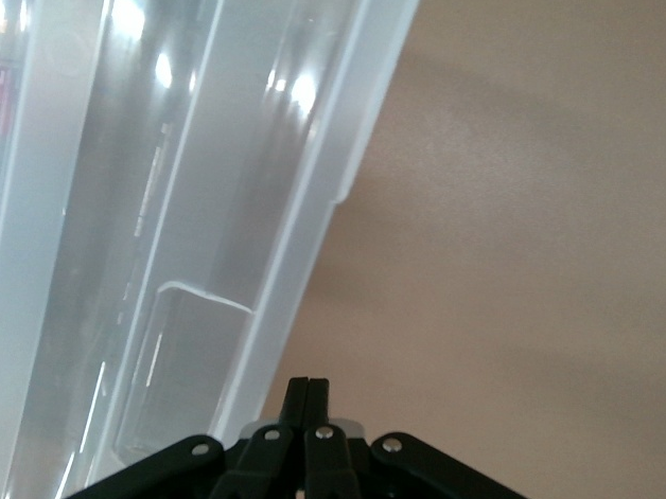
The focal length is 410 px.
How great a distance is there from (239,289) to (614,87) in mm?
293

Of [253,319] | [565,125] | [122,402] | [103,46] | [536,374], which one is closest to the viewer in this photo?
[253,319]

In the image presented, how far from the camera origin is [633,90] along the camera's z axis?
28.6 centimetres

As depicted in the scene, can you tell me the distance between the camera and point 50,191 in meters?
0.183

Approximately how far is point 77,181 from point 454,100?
245mm

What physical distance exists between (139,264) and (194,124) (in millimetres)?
70

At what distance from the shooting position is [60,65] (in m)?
0.168

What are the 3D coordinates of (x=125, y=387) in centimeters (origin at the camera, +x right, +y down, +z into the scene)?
(-9.8, 6.5, 19.2)

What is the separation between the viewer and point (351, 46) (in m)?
0.121

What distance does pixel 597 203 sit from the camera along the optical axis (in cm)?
30.3

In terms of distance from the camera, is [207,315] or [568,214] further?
[568,214]

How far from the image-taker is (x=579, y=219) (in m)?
0.306

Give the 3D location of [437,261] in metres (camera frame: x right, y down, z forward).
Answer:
(0.082, 0.009, 0.322)

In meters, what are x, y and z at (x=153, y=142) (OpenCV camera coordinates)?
(-0.084, -0.050, 0.192)

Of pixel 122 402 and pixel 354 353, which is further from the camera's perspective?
pixel 354 353

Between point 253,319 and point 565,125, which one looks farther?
point 565,125

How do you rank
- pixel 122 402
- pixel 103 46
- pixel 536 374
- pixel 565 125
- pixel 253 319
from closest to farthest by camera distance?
pixel 253 319
pixel 103 46
pixel 122 402
pixel 565 125
pixel 536 374

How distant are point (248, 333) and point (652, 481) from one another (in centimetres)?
39.6

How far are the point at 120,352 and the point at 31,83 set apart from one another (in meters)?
0.122

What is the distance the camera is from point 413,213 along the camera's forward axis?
316 millimetres

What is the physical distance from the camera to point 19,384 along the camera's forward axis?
0.207 meters

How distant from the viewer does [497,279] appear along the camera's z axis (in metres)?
0.320

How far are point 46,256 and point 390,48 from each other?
178 mm
